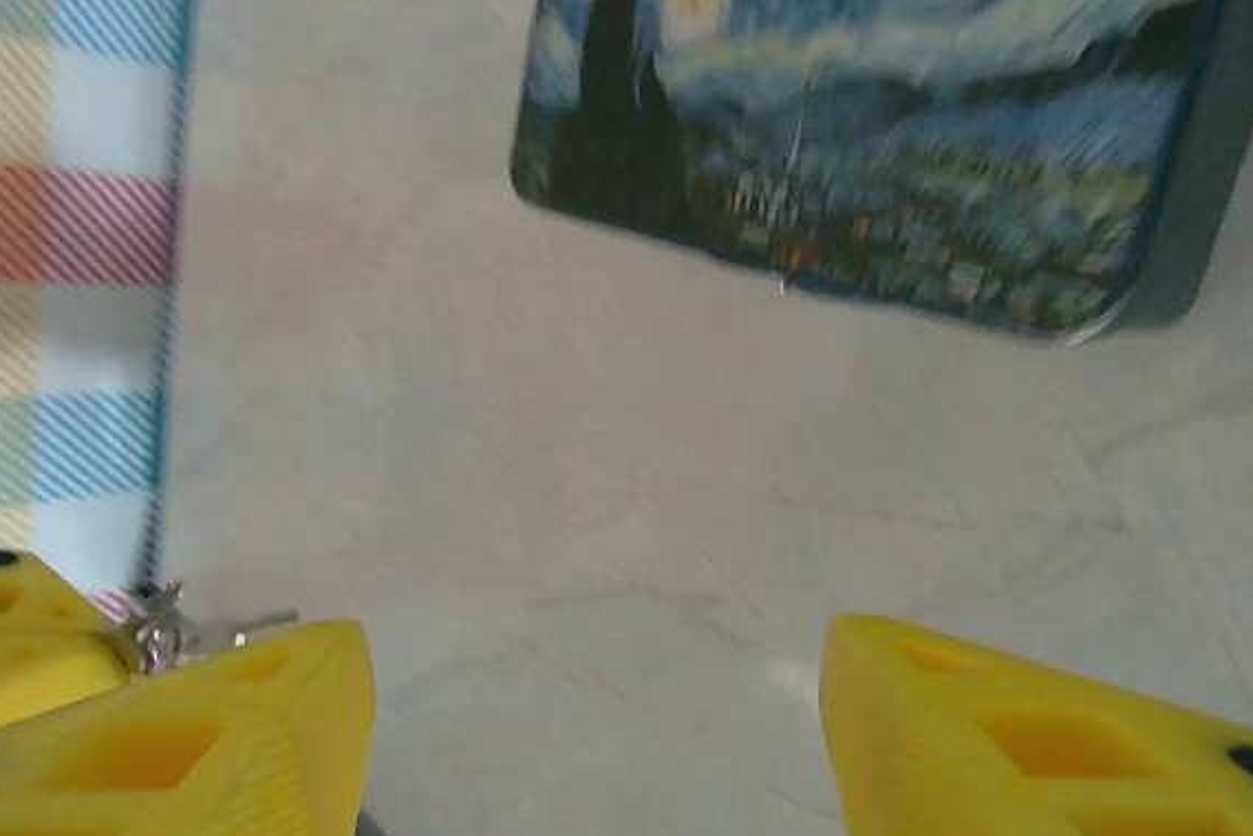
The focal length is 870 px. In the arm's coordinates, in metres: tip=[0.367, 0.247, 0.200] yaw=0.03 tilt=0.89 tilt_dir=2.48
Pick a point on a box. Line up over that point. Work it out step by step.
Box: pixel (898, 69)
Going straight down, the gripper lands at: (1077, 493)
Error right in the image ≈ -0.010 m
Error up in the image ≈ 0.095 m
Image right, in the arm's axes = (cos(yaw), sin(yaw)) = (cos(0.03), sin(0.03)) = (1.000, 0.030)
Image up, in the arm's axes = (-sin(yaw), cos(yaw)) = (-0.030, 1.000)
Move = error right * image right + error up * image up = -0.010 * (1.000, 0.030) + 0.095 * (-0.030, 1.000) = (-0.013, 0.095) m
New position = tip + move = (0.367, 0.247) + (-0.013, 0.095) = (0.354, 0.342) m
Length of the move = sqrt((-0.013)^2 + 0.095^2) = 0.096 m
Lined up before the move (within 0.02 m)? 0.096 >= 0.02, so no
